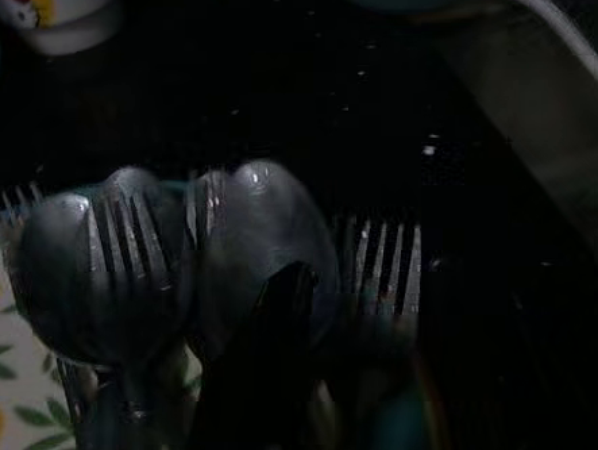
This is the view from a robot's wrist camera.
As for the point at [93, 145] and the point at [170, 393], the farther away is the point at [93, 145].
